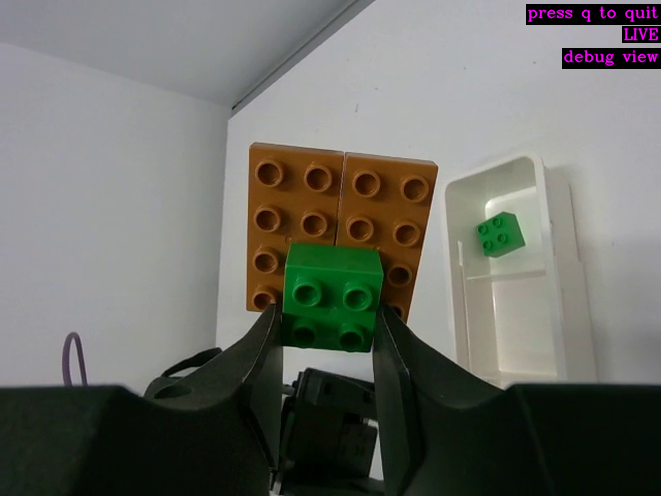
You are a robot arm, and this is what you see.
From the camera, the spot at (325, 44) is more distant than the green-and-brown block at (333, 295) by 554 mm.
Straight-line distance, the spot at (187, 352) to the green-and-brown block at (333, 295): 1049 mm.
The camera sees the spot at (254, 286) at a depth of 150 mm.
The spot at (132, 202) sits 1001 mm from the camera.
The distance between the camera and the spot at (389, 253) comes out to 144 mm.
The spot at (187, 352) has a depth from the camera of 1069 mm.
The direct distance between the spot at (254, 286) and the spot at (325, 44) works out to 647 mm.
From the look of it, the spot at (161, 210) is 1039 mm from the camera.
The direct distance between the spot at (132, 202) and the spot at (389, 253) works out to 1014 mm.
